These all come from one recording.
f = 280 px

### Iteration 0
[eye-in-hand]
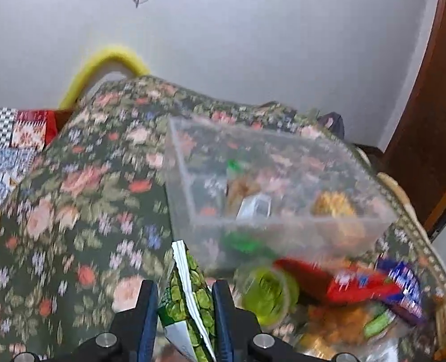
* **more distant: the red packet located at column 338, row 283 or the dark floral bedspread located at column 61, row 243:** the dark floral bedspread
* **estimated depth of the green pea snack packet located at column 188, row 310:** 0.093 m
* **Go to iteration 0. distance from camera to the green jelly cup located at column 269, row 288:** 0.206 m

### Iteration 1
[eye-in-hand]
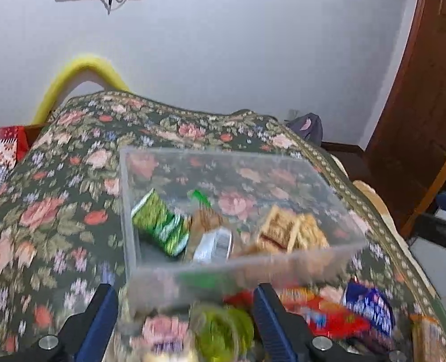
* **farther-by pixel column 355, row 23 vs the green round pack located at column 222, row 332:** 1.307 m
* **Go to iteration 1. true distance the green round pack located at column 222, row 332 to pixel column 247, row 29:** 1.508 m
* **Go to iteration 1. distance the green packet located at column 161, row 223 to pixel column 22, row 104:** 1.333 m

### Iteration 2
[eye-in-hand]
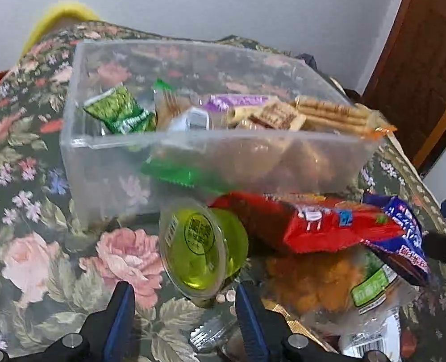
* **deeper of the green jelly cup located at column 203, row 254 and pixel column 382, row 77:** pixel column 382, row 77
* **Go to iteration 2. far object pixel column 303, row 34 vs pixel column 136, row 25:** pixel column 303, row 34
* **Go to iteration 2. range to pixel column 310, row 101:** 0.243 m

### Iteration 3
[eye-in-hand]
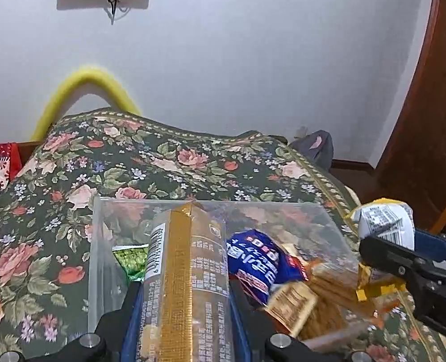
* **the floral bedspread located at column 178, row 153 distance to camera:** 0.538 m
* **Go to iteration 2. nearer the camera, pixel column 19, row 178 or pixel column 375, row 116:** pixel column 19, row 178
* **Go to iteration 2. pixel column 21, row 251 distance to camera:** 0.142 m
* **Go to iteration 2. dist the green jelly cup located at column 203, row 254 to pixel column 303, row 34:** 1.838 m
